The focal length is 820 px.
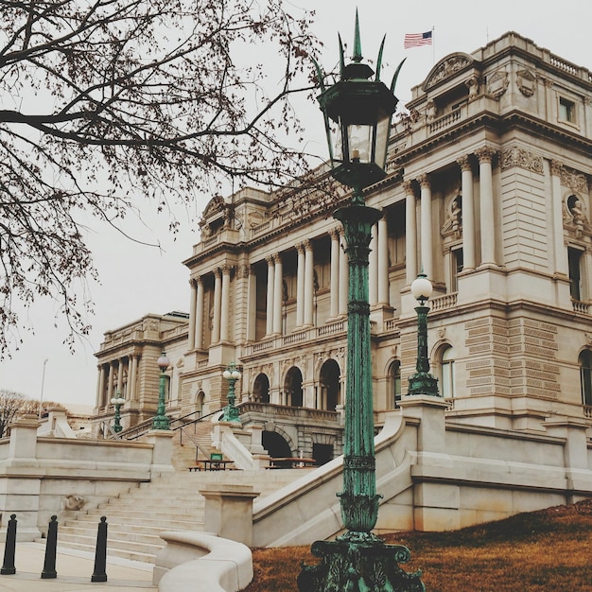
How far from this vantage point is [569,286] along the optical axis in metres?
42.1

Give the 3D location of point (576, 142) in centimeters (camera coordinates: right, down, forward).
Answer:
(1486, -814, 4369)

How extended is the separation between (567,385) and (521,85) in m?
15.4

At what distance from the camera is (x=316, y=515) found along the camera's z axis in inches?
611

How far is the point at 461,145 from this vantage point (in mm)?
43156

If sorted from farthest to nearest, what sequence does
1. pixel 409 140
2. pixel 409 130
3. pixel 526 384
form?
pixel 409 140, pixel 526 384, pixel 409 130

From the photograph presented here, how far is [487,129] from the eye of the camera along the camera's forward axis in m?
41.7

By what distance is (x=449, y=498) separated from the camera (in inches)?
714

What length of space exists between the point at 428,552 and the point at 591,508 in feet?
21.5

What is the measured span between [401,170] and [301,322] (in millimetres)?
13359

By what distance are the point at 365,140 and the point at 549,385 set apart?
3313 centimetres

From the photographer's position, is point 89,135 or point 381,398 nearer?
point 89,135

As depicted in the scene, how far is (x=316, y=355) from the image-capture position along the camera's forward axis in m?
51.8

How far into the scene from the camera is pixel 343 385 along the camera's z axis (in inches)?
1880

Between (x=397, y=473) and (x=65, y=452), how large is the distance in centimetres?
1084

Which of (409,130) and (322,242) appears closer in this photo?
(409,130)

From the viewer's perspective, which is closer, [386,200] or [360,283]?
[360,283]

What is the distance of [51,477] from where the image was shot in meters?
23.0

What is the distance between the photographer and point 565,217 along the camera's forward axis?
4316cm

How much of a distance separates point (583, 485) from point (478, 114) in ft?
81.1

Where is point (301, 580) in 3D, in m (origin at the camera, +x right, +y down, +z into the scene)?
(0.05, 2.72, 7.90)

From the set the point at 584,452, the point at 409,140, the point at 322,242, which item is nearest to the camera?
the point at 584,452

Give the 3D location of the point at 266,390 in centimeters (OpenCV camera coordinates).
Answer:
(-211, 668, 5850)
